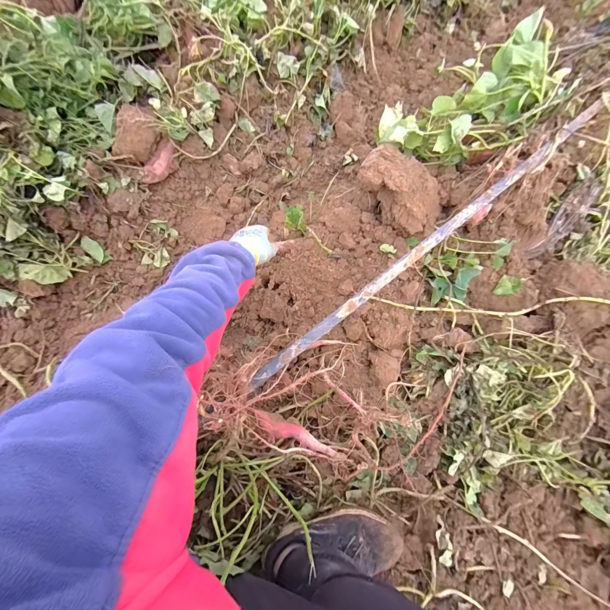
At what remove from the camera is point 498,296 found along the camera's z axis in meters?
0.69

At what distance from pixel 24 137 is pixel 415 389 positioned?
1137 millimetres

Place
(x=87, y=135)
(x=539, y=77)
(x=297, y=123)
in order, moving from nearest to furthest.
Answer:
1. (x=539, y=77)
2. (x=87, y=135)
3. (x=297, y=123)

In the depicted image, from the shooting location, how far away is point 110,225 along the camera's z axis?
0.87 m

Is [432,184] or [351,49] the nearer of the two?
[432,184]

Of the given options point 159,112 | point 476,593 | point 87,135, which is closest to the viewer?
point 476,593

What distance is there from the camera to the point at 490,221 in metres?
0.68

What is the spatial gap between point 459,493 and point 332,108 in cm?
124.0

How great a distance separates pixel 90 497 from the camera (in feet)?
0.53

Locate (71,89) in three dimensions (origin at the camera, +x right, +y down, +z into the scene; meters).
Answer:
(-0.645, -0.595, 0.772)

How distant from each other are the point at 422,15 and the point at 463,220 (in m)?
1.24

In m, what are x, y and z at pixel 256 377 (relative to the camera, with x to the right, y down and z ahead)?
(-0.084, 0.126, 0.487)

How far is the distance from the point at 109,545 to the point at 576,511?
879mm

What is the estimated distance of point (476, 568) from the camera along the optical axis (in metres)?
0.52

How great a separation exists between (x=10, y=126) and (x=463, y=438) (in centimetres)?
131.0

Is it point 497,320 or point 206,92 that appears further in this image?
point 206,92

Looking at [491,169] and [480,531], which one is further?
[491,169]

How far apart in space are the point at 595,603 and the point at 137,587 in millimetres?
850

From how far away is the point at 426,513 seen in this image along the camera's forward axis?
0.53 metres

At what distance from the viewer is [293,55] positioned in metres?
0.94

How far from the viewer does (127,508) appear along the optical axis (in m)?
0.18

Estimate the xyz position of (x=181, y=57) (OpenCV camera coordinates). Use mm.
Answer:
(-389, -782, 883)

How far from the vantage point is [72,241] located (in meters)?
0.83
